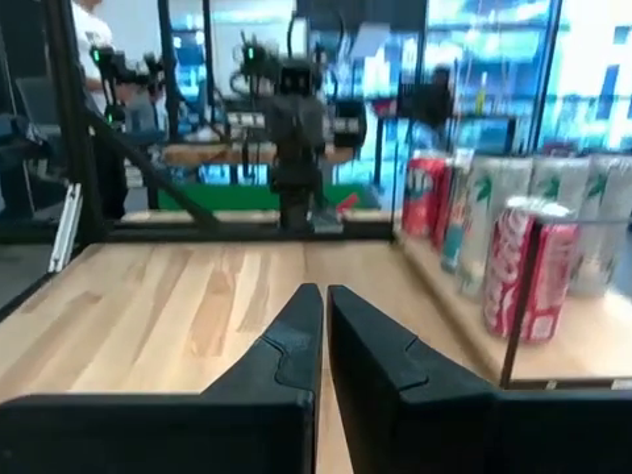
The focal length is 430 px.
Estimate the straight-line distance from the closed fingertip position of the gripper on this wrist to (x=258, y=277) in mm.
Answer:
511

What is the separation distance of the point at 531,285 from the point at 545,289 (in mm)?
13

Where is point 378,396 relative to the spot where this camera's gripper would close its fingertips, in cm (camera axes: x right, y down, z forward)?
(0.5, 0.7, -4.3)

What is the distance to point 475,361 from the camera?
0.421m

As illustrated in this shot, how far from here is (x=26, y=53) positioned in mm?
2777

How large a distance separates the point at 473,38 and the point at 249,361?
12.759 ft

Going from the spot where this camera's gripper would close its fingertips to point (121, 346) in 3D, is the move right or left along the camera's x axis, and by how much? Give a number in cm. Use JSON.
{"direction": "left", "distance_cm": 21.3}

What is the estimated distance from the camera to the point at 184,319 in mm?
503

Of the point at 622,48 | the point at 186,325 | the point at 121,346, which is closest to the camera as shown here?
the point at 121,346

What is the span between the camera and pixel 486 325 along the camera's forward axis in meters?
0.432

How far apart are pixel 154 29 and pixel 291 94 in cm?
289.9

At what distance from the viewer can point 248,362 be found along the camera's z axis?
0.218ft

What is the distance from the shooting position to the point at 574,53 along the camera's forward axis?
3.505m

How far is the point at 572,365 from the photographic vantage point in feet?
1.264

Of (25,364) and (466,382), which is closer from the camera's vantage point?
(466,382)

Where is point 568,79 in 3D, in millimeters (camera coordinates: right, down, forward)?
(2049, -1282, 3569)

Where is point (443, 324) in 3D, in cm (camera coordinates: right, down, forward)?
(14.2, 9.8, 49.0)

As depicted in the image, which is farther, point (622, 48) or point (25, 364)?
point (622, 48)

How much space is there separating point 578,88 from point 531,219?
3.947 meters

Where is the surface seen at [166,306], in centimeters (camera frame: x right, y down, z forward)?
(-18.9, 8.7, 53.1)

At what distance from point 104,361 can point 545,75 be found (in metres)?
3.994

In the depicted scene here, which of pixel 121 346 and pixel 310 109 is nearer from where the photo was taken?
pixel 121 346

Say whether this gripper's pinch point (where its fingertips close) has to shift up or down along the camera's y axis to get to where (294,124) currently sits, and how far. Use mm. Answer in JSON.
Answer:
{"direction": "up", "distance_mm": 165}

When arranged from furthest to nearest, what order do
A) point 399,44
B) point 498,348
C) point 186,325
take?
point 399,44 > point 186,325 > point 498,348

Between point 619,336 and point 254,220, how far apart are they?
0.541 metres

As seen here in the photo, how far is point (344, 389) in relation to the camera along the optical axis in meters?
0.086

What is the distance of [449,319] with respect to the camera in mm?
495
